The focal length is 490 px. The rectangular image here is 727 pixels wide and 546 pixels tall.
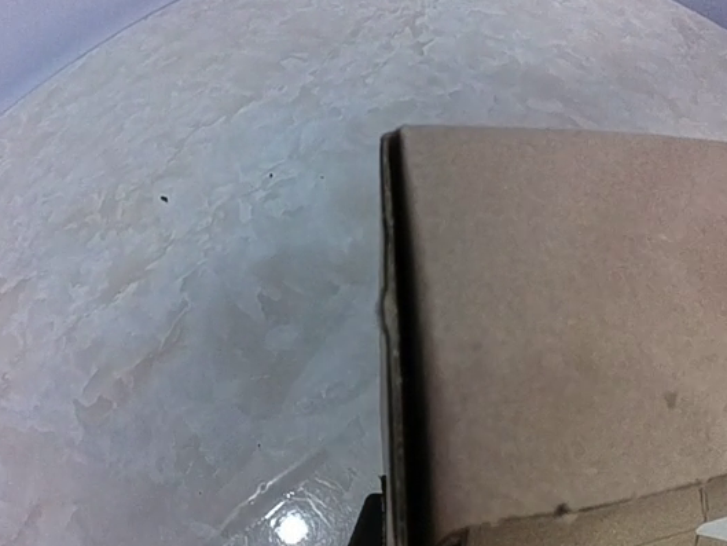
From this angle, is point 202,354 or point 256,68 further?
point 256,68

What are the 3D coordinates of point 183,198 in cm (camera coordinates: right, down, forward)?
(-10.6, -4.3, 27.1)

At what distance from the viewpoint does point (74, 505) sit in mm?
180

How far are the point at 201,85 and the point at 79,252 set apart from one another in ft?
0.51

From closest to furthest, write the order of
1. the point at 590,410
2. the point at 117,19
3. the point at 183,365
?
the point at 590,410 → the point at 183,365 → the point at 117,19

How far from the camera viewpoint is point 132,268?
0.25 metres

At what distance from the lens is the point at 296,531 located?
176mm

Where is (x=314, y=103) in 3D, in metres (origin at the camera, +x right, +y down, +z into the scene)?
(-0.034, -0.112, 0.309)

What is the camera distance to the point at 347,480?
0.19 metres

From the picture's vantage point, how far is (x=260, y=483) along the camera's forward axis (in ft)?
0.61

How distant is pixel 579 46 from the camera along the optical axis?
0.34 m

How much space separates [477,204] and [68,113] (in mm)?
392

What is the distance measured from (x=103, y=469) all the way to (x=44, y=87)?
0.36 m

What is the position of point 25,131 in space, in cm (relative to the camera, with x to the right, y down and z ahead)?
(-28.5, -11.7, 32.7)

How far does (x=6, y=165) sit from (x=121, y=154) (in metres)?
0.12

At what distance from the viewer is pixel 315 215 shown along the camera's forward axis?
0.846ft

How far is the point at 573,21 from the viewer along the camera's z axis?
365mm

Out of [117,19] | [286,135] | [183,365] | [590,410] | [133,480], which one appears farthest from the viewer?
[117,19]

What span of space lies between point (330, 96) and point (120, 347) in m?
0.20

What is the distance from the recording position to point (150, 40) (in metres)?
0.38

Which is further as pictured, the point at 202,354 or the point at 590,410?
the point at 202,354

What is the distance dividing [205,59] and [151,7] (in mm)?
160
